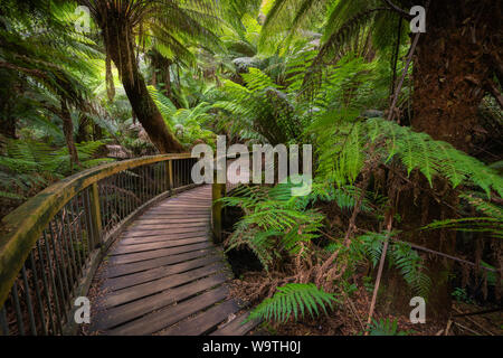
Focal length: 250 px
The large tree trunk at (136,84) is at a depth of 4.77 m.
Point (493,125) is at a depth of 2.24 m.
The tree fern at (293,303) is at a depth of 1.56 m.
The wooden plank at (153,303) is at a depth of 2.20 m.
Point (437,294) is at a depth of 1.76 m.
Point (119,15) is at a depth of 3.76 m.
